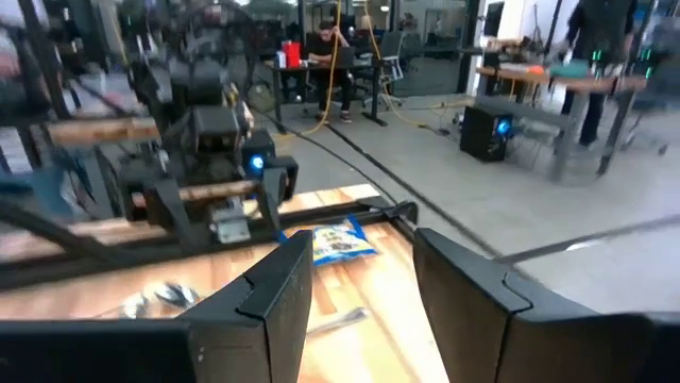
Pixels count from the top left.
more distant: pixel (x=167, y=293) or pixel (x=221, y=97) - Pixel (x=167, y=293).
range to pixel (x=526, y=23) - 3.47 metres.
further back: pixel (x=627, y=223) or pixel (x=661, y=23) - Pixel (x=661, y=23).
